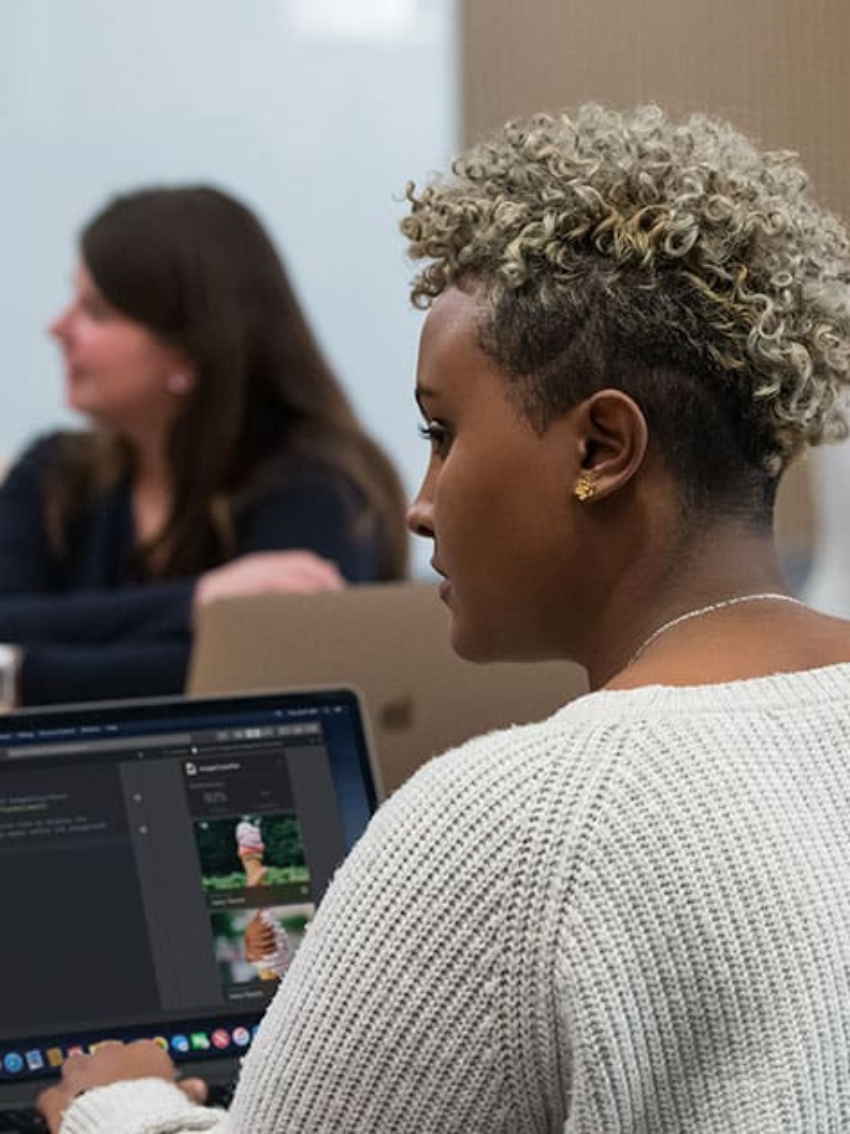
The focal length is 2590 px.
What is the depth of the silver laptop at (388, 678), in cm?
191.3
